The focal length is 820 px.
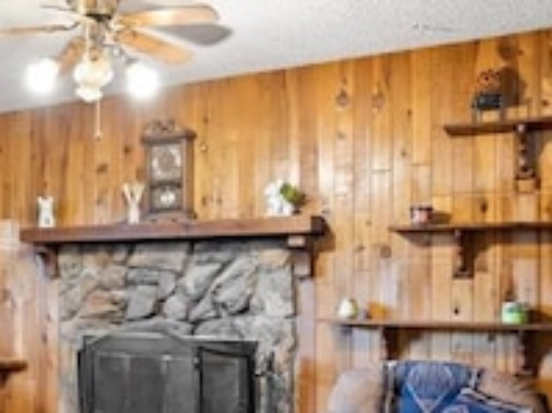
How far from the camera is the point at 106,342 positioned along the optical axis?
192 inches

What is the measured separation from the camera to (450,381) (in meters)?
3.87

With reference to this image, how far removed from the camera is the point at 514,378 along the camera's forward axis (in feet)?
12.9

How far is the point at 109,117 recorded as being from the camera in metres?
5.17

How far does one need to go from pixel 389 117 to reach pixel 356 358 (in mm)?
1266

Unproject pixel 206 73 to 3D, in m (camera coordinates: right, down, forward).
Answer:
(-0.41, -0.75, 4.84)

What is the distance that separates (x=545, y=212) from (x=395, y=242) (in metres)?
0.67

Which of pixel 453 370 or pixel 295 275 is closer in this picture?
pixel 453 370

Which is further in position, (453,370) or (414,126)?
(414,126)

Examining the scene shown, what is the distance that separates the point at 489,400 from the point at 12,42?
270 centimetres

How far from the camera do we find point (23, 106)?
527 centimetres

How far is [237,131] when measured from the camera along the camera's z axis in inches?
193

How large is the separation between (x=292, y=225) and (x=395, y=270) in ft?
1.84

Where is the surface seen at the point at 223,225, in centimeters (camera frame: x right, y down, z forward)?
(-30, 11, 467)

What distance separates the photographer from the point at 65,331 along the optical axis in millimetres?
5044

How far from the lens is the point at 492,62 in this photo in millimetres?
4546

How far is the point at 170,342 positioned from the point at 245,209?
88cm

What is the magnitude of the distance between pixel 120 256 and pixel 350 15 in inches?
76.5

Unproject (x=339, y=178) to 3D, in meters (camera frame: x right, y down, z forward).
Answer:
(0.30, -0.14, 4.72)

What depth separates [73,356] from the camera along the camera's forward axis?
500cm
